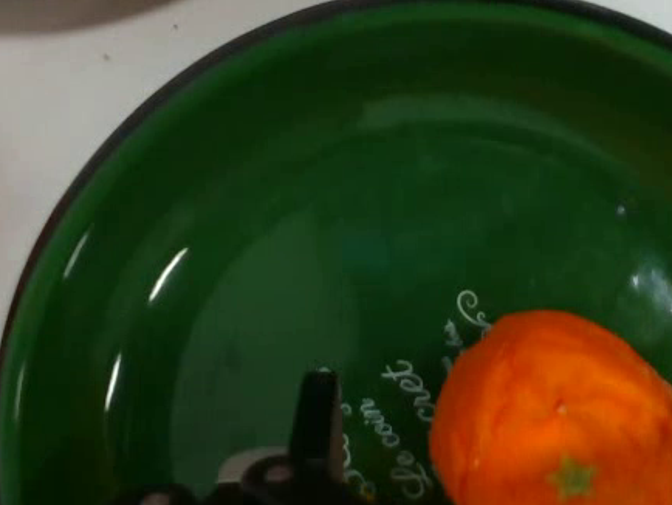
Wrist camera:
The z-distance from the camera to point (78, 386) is 24.0 cm.
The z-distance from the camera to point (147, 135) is 22.6 cm.
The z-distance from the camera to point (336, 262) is 24.1 cm.
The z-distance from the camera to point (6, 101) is 26.1 cm.
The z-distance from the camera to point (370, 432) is 23.9 cm.
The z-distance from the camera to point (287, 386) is 24.1 cm.
